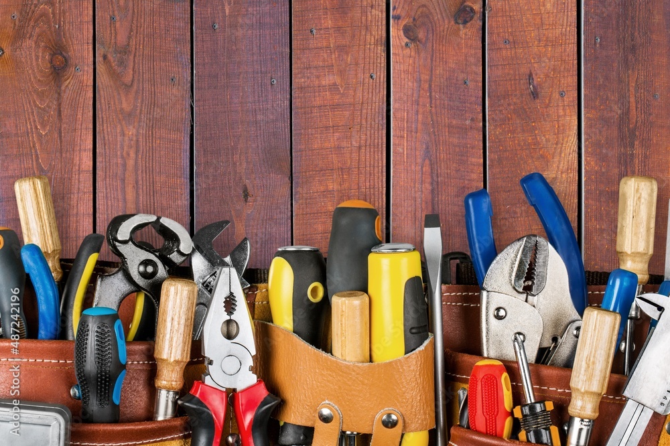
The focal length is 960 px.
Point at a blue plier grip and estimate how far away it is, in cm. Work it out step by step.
Position in the image: (557, 234)
Opposite edges: (533, 173), (585, 307)
Apparent size = √((585 - 533)² + (307 - 173)²) = 144 px
Real size ≈ 12.5 cm
Distance = focal length × real size / apparent size = 960 × 12.5 / 144 = 83.3 cm
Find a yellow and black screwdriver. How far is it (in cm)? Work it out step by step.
Position in the image: (298, 310)
Opposite edges: (298, 247), (298, 444)
Apparent size = 444 - 247 = 197 px
Real size ≈ 17.0 cm
Distance = focal length × real size / apparent size = 960 × 17.0 / 197 = 82.8 cm
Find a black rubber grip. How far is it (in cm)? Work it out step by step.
Position in the image: (100, 365)
Opposite edges: (98, 307), (100, 422)
Apparent size = √((100 - 98)² + (422 - 307)²) = 115 px
Real size ≈ 9.4 cm
Distance = focal length × real size / apparent size = 960 × 9.4 / 115 = 78.5 cm
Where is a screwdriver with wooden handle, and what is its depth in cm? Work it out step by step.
Position in the image: (635, 242)
Opposite edges: (627, 374), (639, 177)
Apparent size = √((639 - 627)² + (374 - 177)²) = 197 px
Real size ≈ 17.0 cm
Distance = focal length × real size / apparent size = 960 × 17.0 / 197 = 82.8 cm
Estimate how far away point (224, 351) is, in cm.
80.6
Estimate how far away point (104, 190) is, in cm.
97.4
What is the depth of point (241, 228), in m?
0.962
